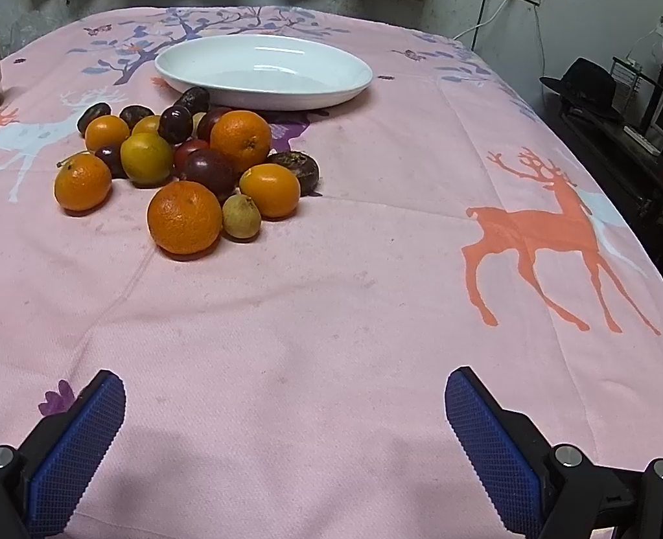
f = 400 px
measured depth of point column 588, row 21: 1028 mm
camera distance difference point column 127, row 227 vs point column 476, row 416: 134 mm
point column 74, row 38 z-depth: 536 mm
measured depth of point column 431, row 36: 767 mm
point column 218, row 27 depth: 608 mm
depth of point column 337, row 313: 201 mm
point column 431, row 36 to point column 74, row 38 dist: 746 mm
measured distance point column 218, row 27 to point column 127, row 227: 568 mm
